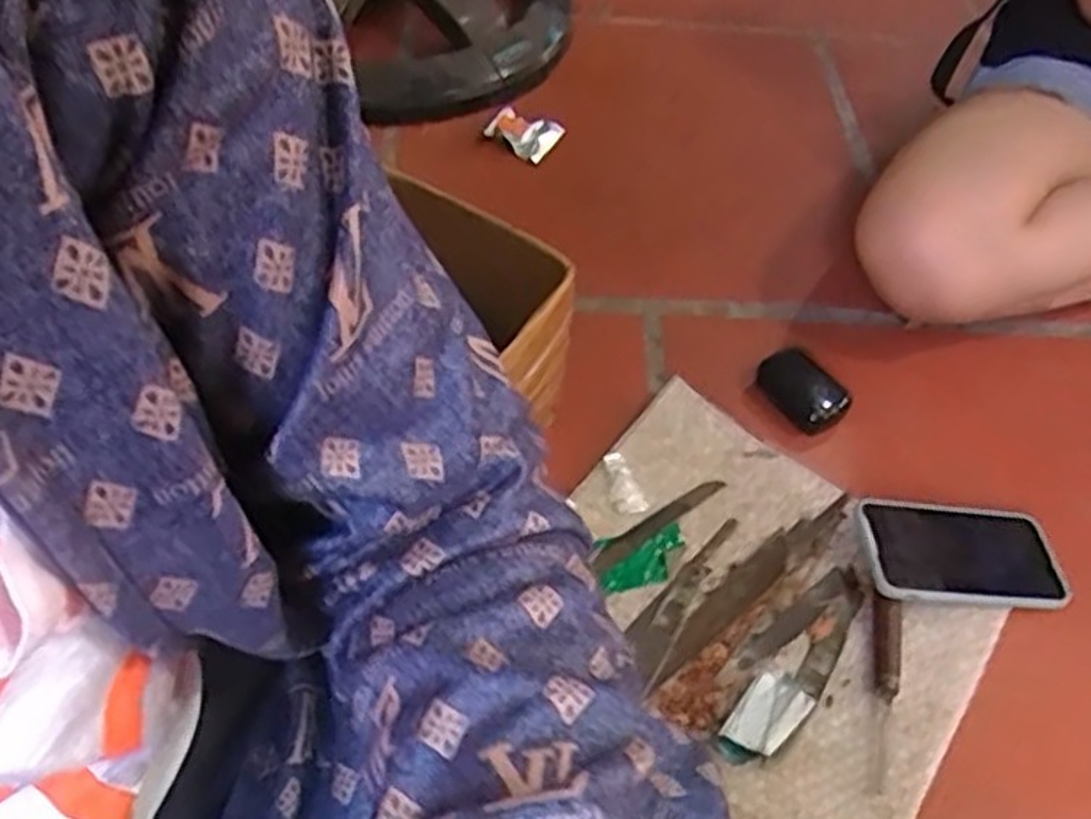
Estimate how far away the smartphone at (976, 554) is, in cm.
71.5
